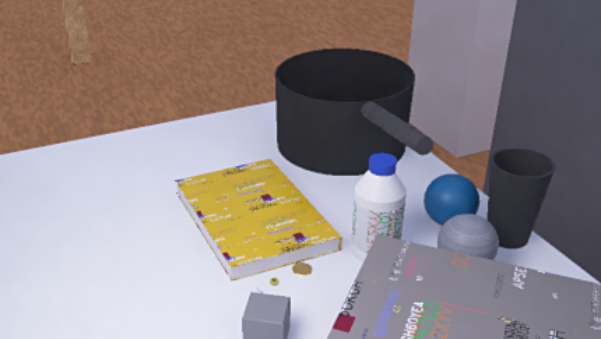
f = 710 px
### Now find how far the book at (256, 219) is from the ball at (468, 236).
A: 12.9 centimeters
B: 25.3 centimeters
B

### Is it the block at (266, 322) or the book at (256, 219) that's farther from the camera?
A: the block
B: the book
B

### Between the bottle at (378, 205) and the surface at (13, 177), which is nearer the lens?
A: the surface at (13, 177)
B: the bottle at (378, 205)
B

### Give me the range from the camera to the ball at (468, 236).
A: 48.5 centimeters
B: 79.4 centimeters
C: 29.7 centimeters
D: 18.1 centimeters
B

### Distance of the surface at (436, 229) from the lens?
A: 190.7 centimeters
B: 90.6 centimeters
B

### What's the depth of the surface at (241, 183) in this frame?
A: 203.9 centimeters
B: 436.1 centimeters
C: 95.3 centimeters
C

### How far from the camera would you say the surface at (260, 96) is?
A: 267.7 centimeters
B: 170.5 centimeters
A

